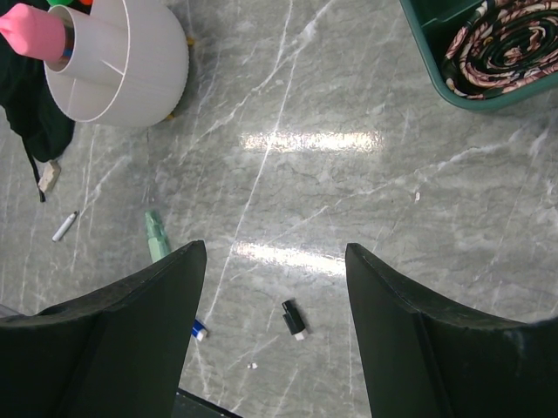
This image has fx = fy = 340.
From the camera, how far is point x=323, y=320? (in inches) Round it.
14

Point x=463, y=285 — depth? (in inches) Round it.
11

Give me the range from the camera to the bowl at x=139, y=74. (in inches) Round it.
13

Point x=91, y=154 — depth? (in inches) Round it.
20

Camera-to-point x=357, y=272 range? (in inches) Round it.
5

